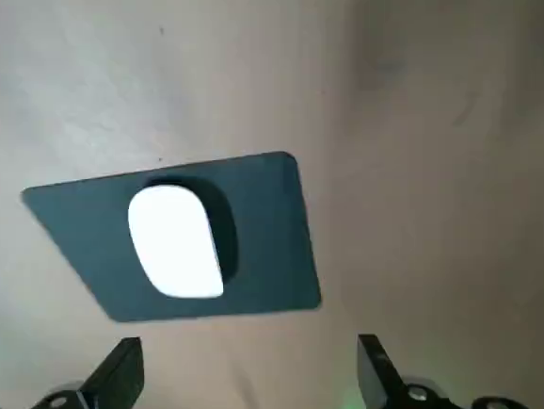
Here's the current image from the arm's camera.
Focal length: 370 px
Query: Say whether the mouse at pixel (176, 239) is located less than 20 centimeters from the camera that shot this. Return a boolean.
Result: False
Query: For my depth test, please say which of the point at (426, 314) and the point at (176, 134) is the farther object. Reply in plain English.
Result: From the camera's viewpoint, the farther of the point at (426, 314) and the point at (176, 134) is the point at (426, 314).
Query: Has the point at (276, 92) got more than 10 centimeters of space between it and the camera? Return a boolean.
Result: True
Query: Compared with the point at (406, 11), is the point at (120, 187) farther from the camera? Return a boolean.
Result: True
Query: Is it the case that the point at (52, 40) lies farther from the camera than the point at (150, 402)? Return a boolean.
Result: False
